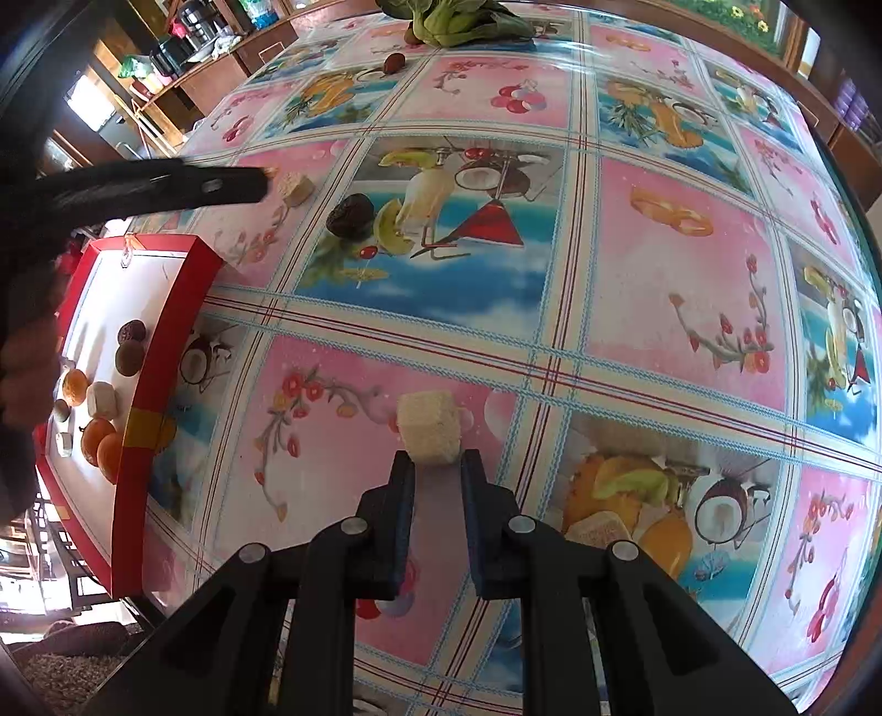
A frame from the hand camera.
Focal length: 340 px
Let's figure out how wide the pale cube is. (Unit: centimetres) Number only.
2.3
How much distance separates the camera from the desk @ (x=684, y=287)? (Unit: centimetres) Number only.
12.9
